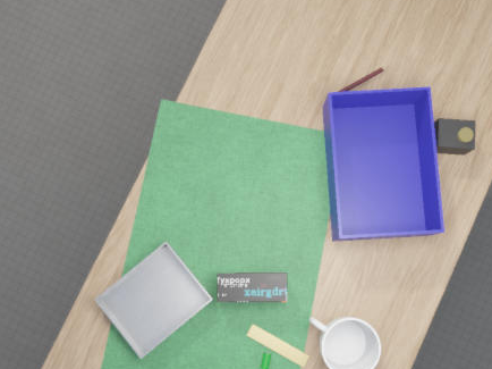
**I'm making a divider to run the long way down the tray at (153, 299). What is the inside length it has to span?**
15cm.

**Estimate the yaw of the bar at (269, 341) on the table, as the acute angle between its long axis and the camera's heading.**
56°.

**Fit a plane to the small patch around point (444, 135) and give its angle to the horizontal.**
1°.

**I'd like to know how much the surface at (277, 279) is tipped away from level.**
0°.

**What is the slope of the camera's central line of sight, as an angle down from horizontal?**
81°.

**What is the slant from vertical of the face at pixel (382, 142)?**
90°.

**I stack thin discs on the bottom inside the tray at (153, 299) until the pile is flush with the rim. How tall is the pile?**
3cm.

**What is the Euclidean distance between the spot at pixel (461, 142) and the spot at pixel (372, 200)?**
18cm.

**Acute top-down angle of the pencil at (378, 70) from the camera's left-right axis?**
29°.

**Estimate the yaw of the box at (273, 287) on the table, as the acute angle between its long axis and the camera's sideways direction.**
0°.

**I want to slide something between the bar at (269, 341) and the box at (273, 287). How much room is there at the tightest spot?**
4cm.

